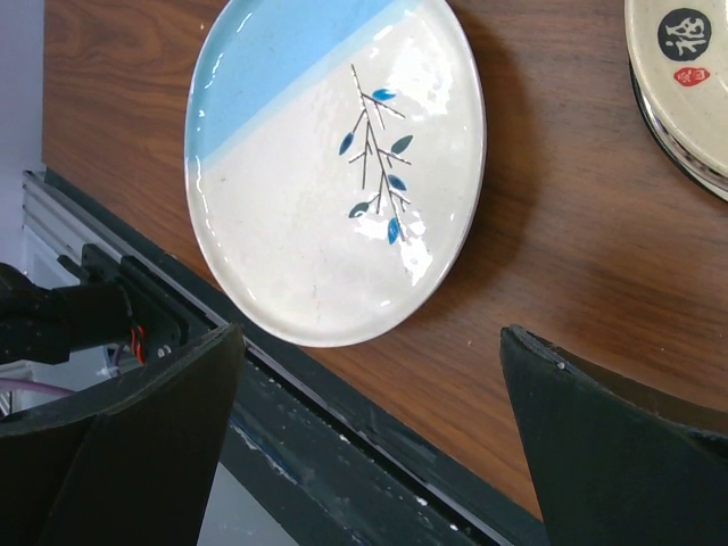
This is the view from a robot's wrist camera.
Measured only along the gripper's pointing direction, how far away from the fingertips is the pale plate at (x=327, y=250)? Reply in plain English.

Approximately 89 mm.

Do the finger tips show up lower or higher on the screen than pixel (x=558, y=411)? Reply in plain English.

In the shot, the finger tips appear higher than pixel (x=558, y=411).

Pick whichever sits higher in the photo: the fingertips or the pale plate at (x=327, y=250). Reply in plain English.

In the photo, the pale plate at (x=327, y=250) appears higher than the fingertips.

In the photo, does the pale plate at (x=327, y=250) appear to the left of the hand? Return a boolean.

True

